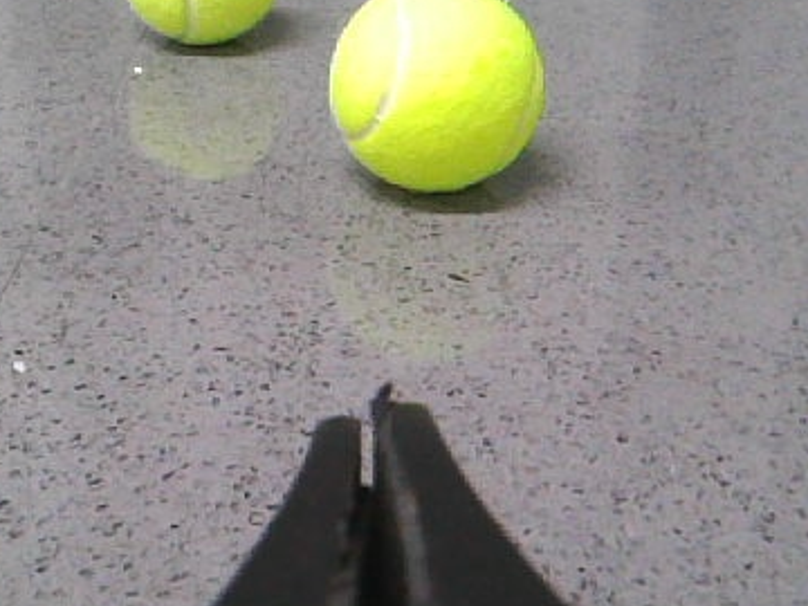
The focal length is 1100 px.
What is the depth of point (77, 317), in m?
0.280
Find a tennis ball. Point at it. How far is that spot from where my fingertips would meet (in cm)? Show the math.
Where the fingertips would meet: at (376, 493), depth ≈ 11.7 cm
Tennis ball: at (438, 72), depth ≈ 30.9 cm
Ahead = object depth − fingertip depth = 30.9 − 11.7 = 19.2 cm
Right of the fingertips ≈ 1.9 cm
Down from the fingertips ≈ -6.6 cm
Straight-line distance = √(ahead² + right² + down²) = √(19.2² + 1.9² + (-6.6)²) = 20.4 cm
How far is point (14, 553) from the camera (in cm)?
20.7
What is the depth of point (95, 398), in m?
0.249
